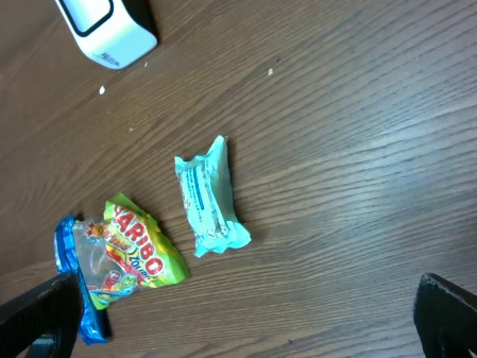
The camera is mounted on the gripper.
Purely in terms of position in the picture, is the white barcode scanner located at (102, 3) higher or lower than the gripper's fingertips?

higher

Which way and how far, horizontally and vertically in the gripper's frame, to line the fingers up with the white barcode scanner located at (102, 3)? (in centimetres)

17.4 left; 7.7 up

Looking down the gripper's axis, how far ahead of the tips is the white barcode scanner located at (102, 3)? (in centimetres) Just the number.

37.7

